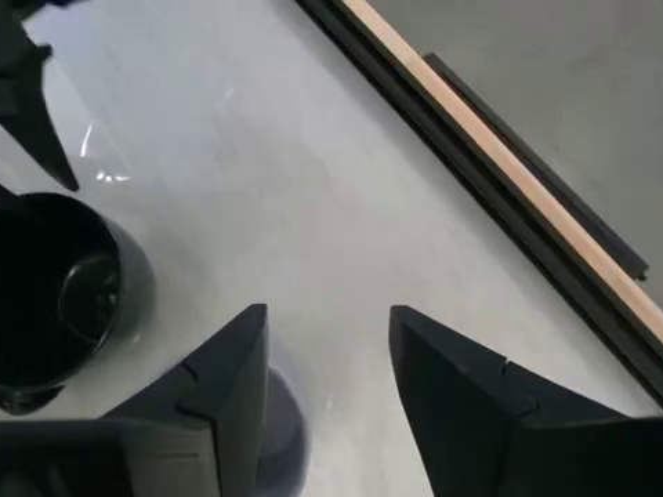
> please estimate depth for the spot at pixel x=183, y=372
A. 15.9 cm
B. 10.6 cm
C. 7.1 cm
C
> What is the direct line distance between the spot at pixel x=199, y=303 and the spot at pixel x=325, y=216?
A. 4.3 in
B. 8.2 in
A
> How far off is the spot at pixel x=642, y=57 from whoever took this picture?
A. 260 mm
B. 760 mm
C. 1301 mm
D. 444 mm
C
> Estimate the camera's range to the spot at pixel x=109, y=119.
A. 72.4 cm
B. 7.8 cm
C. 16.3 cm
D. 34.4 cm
D
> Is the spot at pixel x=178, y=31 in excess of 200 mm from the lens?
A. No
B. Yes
B
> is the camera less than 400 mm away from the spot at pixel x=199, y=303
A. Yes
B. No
A
